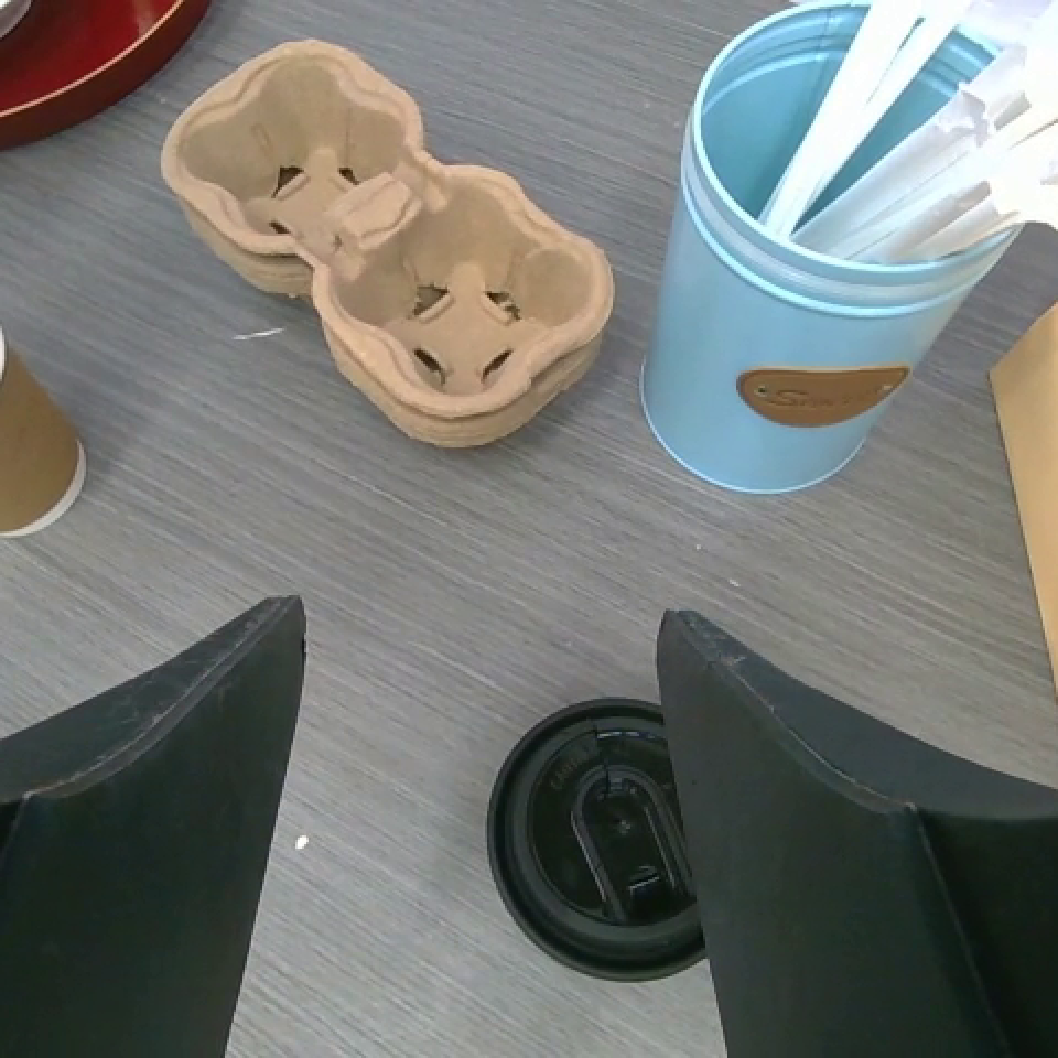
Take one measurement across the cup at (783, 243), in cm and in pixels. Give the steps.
Physical span ~ 10.1 cm
Edge pixels: (682, 169), (927, 348)
Span in pixels = sqrt((927 - 682)**2 + (348 - 169)**2) = 303 px
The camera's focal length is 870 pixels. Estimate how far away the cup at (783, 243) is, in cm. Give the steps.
Distance = focal length * physical span / span in pixels = 870 * 10.1 / 303 = 29.0 cm
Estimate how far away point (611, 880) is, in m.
0.27
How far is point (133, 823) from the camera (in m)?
0.08
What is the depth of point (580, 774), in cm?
28.1
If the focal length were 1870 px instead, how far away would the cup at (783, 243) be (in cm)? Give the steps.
Distance = focal length * physical span / span in pixels = 1870 * 10.1 / 303 = 62.3 cm
